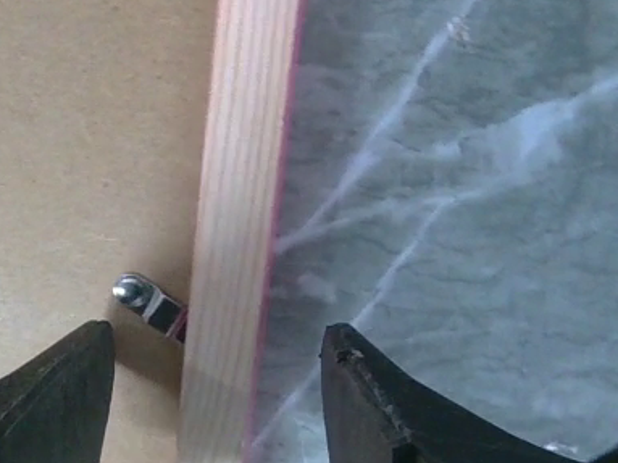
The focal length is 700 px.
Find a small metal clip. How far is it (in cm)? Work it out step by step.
Position in the image: (137, 294)
Edge pixels: (118, 279), (184, 328)
Size in pixels = √((184 − 118)² + (328 − 279)²) = 82 px
True size ≈ 1.9 cm
Distance from the camera = focal length × true size ÷ size in pixels = 700 × 1.9 ÷ 82 = 16.2 cm
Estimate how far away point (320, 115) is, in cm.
14.7
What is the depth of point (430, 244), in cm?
15.1
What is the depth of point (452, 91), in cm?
14.3
